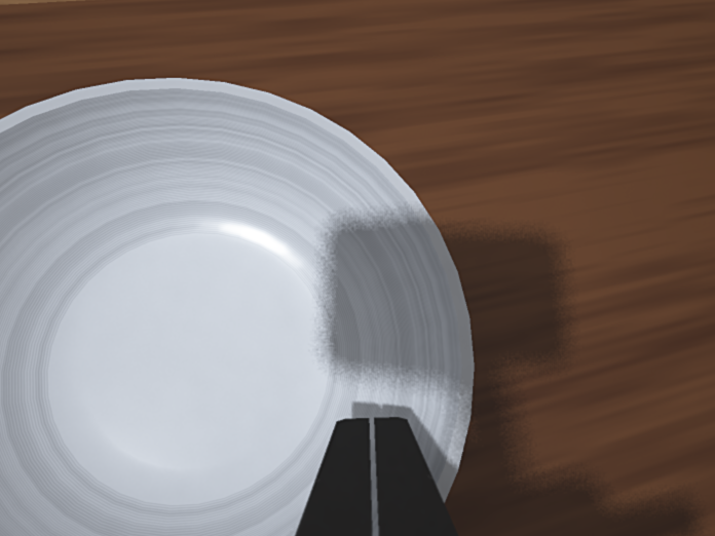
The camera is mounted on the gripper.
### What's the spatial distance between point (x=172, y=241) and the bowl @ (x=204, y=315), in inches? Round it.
about 1 in

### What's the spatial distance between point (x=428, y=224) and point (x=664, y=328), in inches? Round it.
about 4 in

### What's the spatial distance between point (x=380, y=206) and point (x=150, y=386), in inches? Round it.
about 3 in

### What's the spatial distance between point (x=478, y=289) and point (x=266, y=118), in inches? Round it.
about 3 in

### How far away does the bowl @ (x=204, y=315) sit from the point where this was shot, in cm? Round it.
about 13 cm

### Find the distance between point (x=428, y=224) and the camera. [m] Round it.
about 0.12 m

